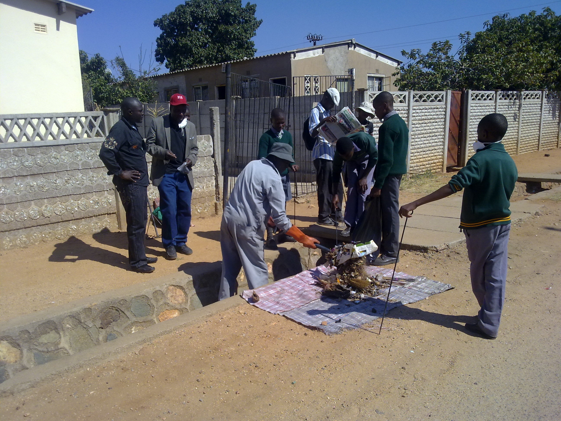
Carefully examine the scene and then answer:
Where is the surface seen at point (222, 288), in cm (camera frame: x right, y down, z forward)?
(-57, 77, 440)

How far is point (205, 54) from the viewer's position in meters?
27.0

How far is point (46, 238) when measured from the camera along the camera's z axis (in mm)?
6012

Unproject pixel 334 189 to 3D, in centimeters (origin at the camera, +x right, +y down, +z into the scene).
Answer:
(70, -27, 573)

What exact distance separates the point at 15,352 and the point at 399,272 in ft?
12.0

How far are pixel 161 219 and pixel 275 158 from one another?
2.77 metres

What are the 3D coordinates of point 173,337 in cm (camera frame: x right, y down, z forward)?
(-82, 97, 340)

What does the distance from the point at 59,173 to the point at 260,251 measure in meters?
3.48

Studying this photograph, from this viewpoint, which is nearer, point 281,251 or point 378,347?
point 378,347

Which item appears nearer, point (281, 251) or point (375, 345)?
point (375, 345)

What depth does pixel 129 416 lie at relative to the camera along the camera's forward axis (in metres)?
2.55

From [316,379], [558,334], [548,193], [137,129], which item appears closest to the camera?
[316,379]

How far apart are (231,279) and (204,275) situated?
45cm

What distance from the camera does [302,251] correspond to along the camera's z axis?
18.4 ft

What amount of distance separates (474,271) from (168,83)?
21.2 meters

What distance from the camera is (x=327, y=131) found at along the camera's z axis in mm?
5480

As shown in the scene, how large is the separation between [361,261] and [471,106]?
11173 millimetres

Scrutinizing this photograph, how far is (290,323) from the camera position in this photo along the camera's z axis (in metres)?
3.70

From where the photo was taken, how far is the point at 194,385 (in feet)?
9.41

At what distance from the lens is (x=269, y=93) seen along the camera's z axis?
15.0 m

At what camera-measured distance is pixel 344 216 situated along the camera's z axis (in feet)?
18.6

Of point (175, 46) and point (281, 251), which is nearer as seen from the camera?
point (281, 251)

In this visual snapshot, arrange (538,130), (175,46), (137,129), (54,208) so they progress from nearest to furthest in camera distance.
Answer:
(137,129) < (54,208) < (538,130) < (175,46)
